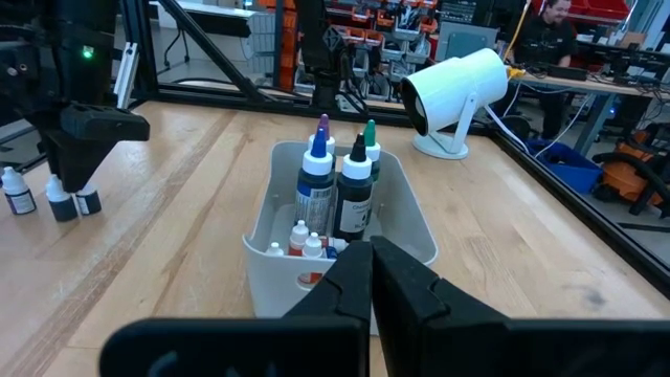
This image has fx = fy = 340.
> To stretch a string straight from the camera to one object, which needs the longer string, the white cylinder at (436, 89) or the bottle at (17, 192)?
the white cylinder
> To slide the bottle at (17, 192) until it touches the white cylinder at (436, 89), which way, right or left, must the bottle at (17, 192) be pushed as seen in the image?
right
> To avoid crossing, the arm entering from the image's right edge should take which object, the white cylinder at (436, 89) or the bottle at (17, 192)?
the white cylinder
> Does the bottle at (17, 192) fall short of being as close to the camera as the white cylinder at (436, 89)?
no
